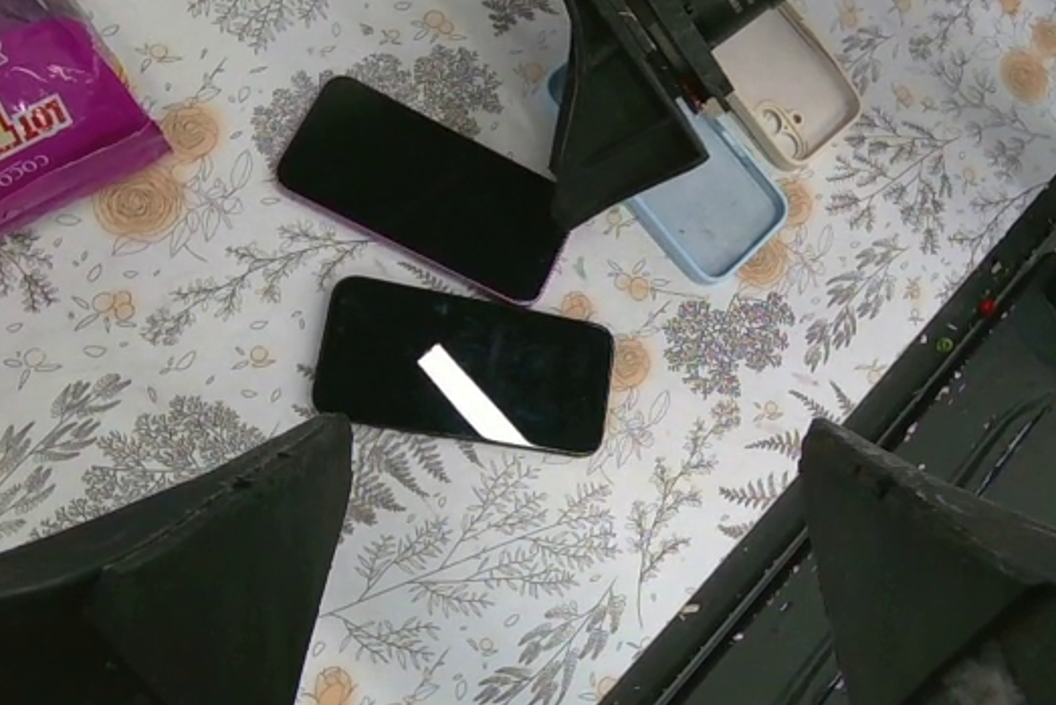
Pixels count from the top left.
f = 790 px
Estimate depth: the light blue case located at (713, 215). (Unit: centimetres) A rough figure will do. ~45 cm
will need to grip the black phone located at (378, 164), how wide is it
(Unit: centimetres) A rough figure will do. ~7 cm
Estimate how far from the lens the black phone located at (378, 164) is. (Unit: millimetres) ~400 mm
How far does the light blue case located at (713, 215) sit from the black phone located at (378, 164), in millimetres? ~189 mm
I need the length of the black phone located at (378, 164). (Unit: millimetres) ~144 mm
